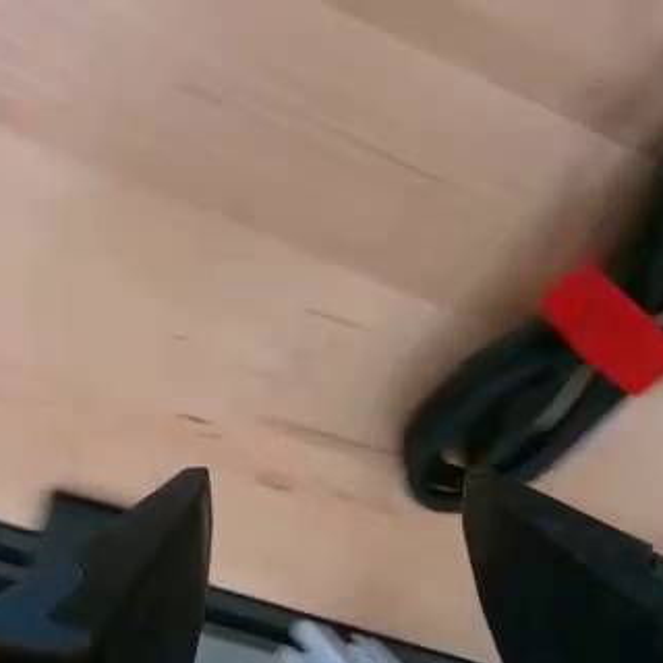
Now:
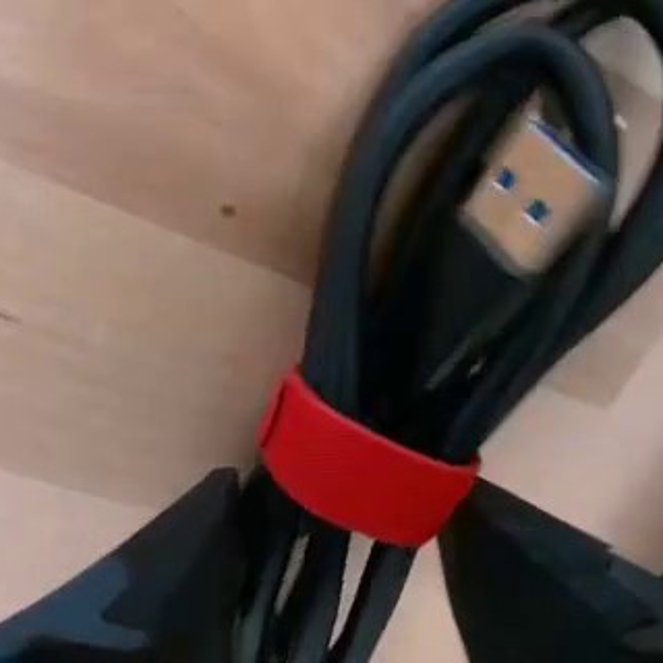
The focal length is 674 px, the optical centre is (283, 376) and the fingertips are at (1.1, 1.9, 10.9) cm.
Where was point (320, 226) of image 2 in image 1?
[661, 115]
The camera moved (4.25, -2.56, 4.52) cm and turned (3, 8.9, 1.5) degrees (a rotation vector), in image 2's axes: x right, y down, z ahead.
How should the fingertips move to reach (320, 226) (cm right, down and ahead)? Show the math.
Same point in image 1: (661, 115)
Lens distortion: small
Without the rotation = (661, 115) rotated by (-3, -8.9, -1.5) degrees = (522, 163)
Disparity in x = 522 − 320 = 202 px
Pixels from centre = 522 − 283 = 239 px
Depth = (focal length × move right − pixels from centre × move ahead) ÷ disparity = (674 × 4.25 − 239 × 4.52) ÷ 202 = (2864.5 − 1080.28) ÷ 202 = 1784.22 ÷ 202 = 8.8 cm
Right of the camera = (x − centre x) × depth ÷ focal length = (320 − 283) × 8.8 ÷ 674 = 0.5 cm
Down from the camera = (y − centre y) × depth ÷ focal length = (226 − 376) × 8.8 ÷ 674 = -2.0 cm
Offset = (right, down, depth) − fingertips = (0.5, -2.0, 8.8) − (1.1, 1.9, 10.9) = (-0.6, -3.9, -2.1) cm
Between the fingers? no
